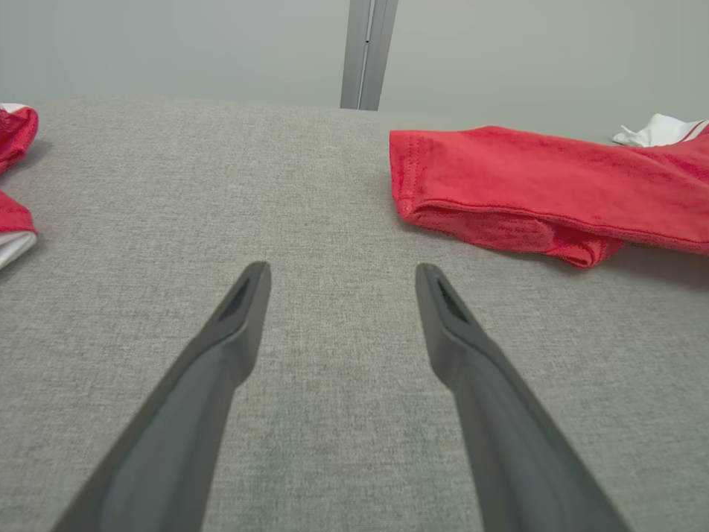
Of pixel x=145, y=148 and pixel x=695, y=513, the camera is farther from pixel x=145, y=148.
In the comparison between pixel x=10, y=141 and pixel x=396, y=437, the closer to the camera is pixel x=396, y=437.
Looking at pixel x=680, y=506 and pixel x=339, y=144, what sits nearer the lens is pixel x=680, y=506.
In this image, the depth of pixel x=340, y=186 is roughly 24.5 cm.
